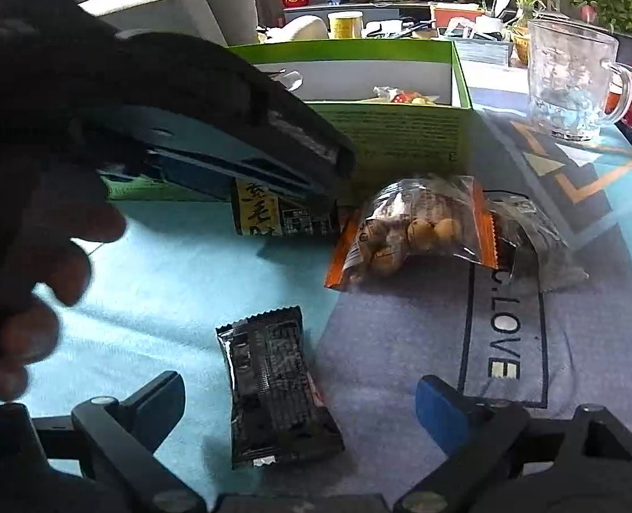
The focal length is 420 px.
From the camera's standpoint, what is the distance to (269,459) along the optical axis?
13.0 centimetres

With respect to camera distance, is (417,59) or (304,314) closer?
(304,314)

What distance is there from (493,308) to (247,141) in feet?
0.459

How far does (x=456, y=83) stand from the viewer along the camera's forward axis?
1.041ft

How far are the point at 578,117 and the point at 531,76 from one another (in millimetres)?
56

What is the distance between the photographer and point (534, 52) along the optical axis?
304 millimetres

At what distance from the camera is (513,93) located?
42.6 centimetres

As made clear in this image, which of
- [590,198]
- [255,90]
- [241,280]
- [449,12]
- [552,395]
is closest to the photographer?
[255,90]

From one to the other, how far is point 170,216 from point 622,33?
8.884ft

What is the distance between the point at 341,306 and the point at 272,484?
9.1 centimetres

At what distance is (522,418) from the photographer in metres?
0.080

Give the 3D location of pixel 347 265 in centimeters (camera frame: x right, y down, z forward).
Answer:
(1.6, 0.5, 20.8)

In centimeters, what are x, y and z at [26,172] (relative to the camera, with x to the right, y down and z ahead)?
(-6.4, -2.0, 7.8)

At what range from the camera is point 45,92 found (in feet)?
0.226

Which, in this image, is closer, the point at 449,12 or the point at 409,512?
the point at 409,512

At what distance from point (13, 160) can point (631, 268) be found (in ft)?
0.913

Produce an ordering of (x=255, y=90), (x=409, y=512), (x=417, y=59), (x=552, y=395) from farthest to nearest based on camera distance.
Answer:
(x=417, y=59), (x=552, y=395), (x=255, y=90), (x=409, y=512)

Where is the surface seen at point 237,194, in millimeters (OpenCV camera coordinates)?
(-43, -34, 227)

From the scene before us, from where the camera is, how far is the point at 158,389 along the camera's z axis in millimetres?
105

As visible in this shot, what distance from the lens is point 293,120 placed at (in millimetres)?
115

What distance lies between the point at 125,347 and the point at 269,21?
2.664 m

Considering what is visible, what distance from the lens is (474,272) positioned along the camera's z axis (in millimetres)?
207

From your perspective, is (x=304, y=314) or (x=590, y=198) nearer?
(x=304, y=314)
